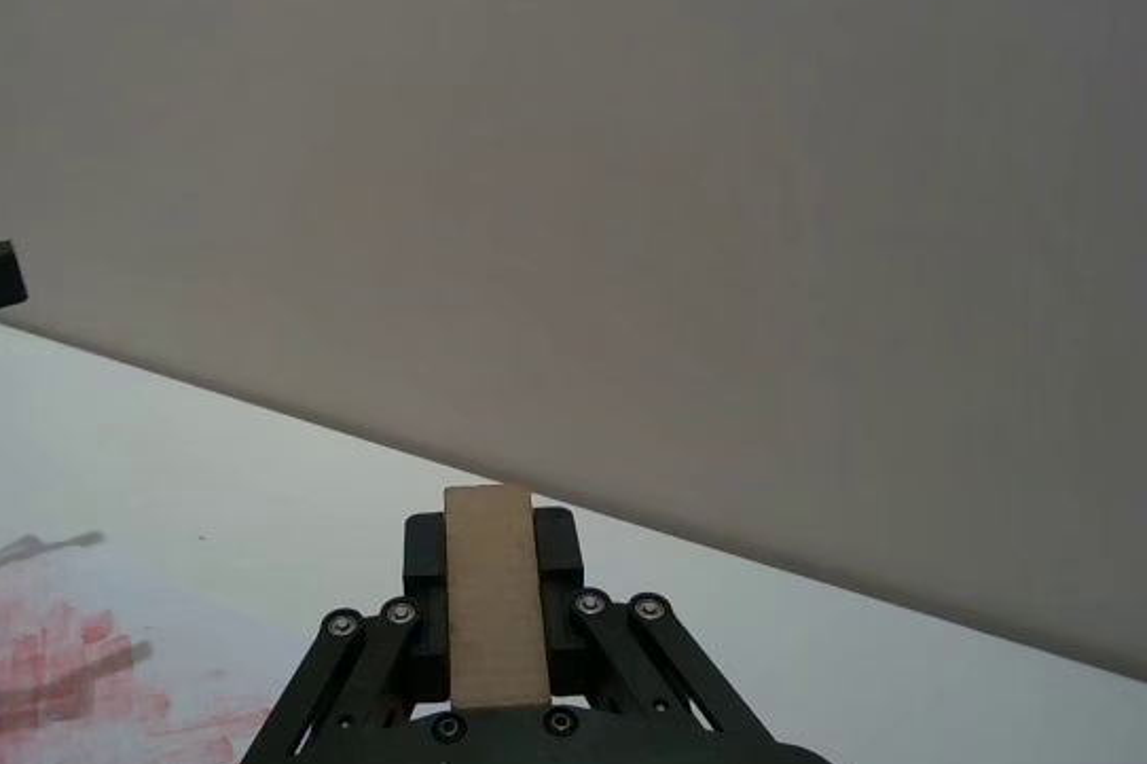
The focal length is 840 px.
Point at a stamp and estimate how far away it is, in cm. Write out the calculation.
Location: (492, 621)
Opposite edges: (448, 599), (541, 593)
Apparent size = √((541 - 448)² + (599 - 593)²) = 93 px
True size ≈ 1.7 cm
Depth = focal length · true size / apparent size = 840 · 1.7 / 93 = 15.4 cm
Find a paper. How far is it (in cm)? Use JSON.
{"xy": [28, 714], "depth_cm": 32.2}
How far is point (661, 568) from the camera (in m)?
0.39
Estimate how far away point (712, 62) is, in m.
0.32
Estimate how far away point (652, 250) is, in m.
0.37
